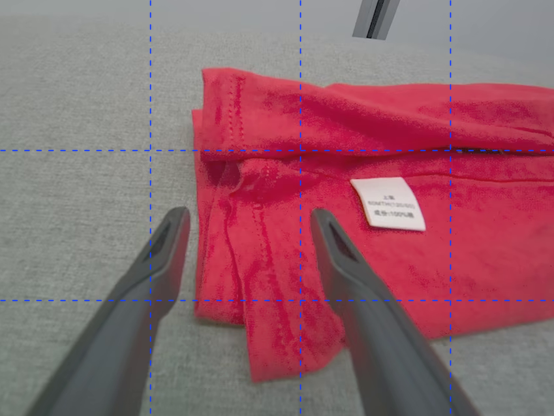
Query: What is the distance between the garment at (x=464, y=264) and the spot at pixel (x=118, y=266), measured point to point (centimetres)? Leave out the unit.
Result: 13.9
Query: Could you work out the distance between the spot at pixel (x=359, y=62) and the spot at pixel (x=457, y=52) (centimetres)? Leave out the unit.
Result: 12.7
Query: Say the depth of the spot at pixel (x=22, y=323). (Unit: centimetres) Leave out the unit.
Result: 10.4
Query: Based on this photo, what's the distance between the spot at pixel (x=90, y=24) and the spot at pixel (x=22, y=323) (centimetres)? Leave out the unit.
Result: 30.5
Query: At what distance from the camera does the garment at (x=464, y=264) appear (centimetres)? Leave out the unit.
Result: 13.5
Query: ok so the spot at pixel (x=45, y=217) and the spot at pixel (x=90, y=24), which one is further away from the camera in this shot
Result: spot at pixel (x=90, y=24)
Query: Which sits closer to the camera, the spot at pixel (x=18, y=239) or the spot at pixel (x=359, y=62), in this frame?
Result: spot at pixel (x=18, y=239)
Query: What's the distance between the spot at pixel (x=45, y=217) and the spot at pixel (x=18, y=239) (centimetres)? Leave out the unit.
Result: 1.3
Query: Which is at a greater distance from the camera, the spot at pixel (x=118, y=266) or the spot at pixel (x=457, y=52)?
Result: spot at pixel (x=457, y=52)
